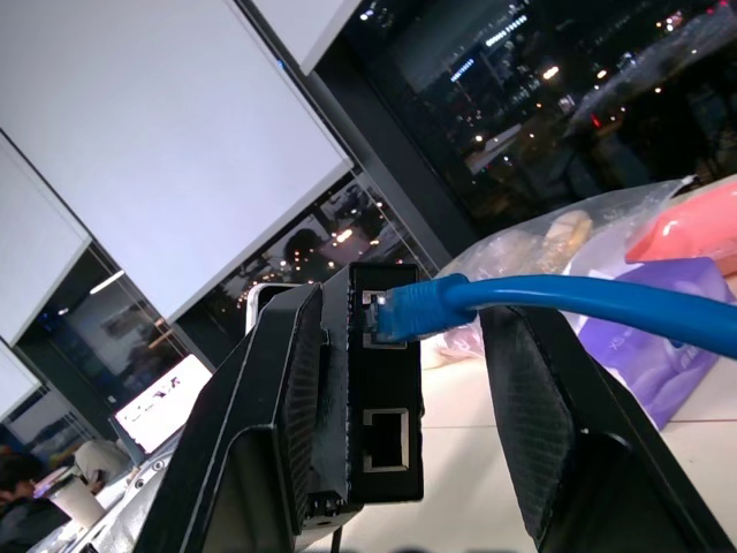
(1) Estimate, in the real 3D scene, the distance from the point at (577, 219) to the point at (411, 391). (in mm) Answer in JSON.
Solution: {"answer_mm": 497}
(2) So how far away from us is the point at (346, 487) in this picture? (in mm) Answer in JSON.
Solution: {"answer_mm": 94}
(3) Estimate how far from the lens the point at (411, 391) is. (in mm) Answer in JSON.
Solution: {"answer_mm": 101}
